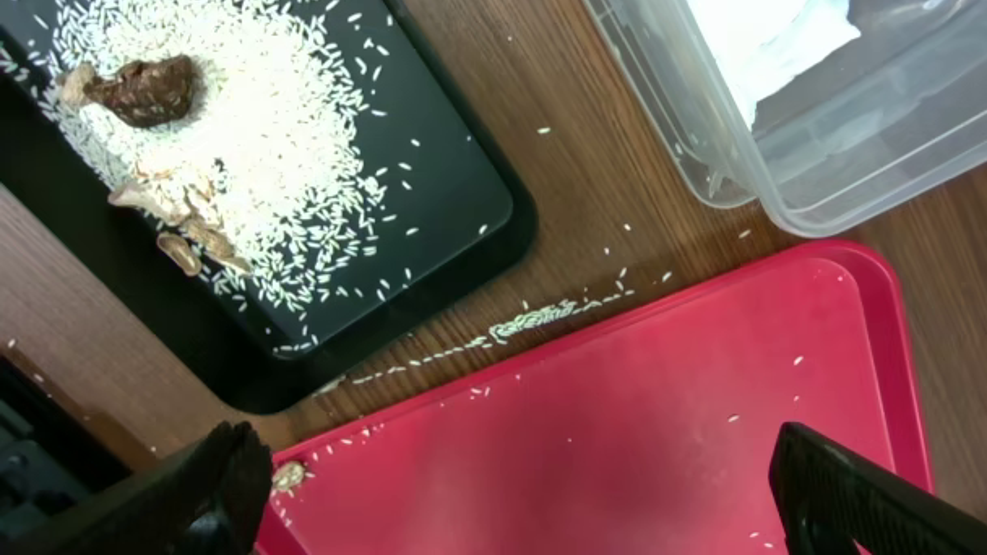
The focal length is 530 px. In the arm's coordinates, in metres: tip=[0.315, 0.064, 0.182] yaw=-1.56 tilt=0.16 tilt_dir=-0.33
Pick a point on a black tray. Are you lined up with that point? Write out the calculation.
Black tray: at (211, 335)
Going straight down, the gripper lands at: (500, 218)
Gap right in the picture ≈ -0.152 m
Gap up in the picture ≈ -0.059 m
Picture right, in the arm's axes = (cos(yaw), sin(yaw)) = (cos(-1.56), sin(-1.56)) = (0.011, -1.000)
Picture up, in the arm's axes = (-sin(yaw), cos(yaw)) = (1.000, 0.011)
Move = gap right × picture right + gap up × picture up = -0.152 × (0.011, -1.000) + (-0.059) × (1.000, 0.011) = (-0.061, 0.151) m
Target = tip + move = (0.315, 0.064) + (-0.061, 0.151) = (0.254, 0.215) m
Distance to move = √((-0.061)² + 0.151²) = 0.163 m
Lined up (within 0.02 m)? 0.163 ≥ 0.02, so no
